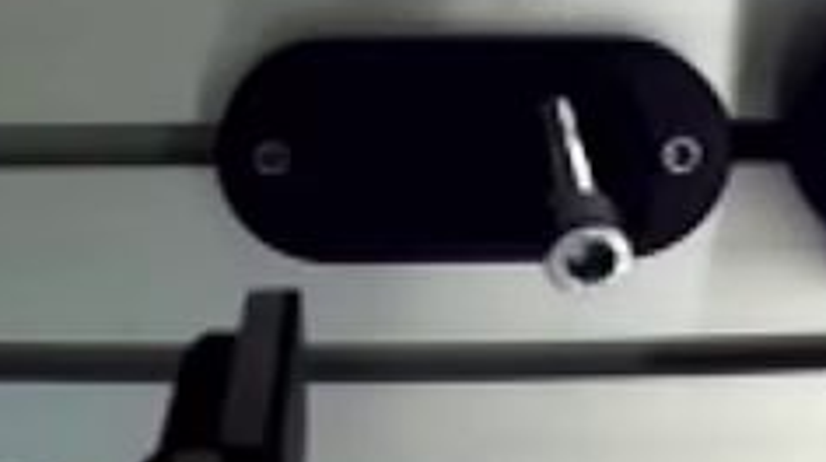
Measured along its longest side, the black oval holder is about 10 cm.
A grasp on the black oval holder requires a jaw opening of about 4 cm.
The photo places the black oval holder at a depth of 26 cm.
